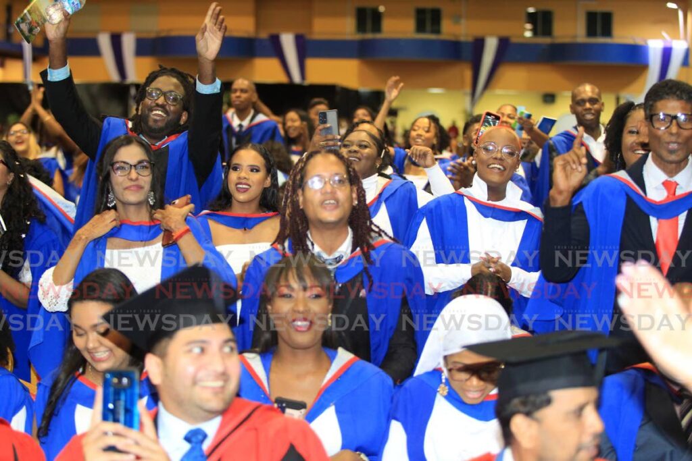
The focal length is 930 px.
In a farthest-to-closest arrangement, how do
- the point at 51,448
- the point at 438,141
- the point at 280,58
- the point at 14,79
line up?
the point at 14,79 > the point at 280,58 > the point at 438,141 > the point at 51,448

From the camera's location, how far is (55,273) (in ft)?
14.7

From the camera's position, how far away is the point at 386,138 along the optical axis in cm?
802

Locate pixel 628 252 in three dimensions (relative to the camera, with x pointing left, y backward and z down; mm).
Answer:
(-1268, -4164, 97)

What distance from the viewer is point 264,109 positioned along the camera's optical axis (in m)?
11.0

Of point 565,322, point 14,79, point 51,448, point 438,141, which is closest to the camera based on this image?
point 51,448

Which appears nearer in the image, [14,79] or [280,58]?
[280,58]

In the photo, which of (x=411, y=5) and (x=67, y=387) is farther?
(x=411, y=5)

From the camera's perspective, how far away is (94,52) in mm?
28391

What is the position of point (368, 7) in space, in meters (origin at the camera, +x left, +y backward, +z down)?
(-0.69, -28.12, -6.76)

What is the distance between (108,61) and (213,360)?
987 inches

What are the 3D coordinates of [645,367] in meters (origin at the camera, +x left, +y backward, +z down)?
(-1.25, -3.86, 0.57)

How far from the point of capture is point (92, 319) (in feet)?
12.4

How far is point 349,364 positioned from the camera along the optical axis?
3.81 metres

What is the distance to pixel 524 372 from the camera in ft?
9.00

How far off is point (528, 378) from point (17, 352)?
3.59 m

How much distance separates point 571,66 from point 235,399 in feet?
86.3

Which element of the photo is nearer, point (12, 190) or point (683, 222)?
point (683, 222)

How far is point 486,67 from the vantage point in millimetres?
26453

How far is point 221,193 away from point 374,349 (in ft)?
5.76

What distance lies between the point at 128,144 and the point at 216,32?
91 centimetres

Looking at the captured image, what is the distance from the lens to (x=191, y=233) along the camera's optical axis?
445 cm

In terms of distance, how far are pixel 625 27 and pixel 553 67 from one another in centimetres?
240
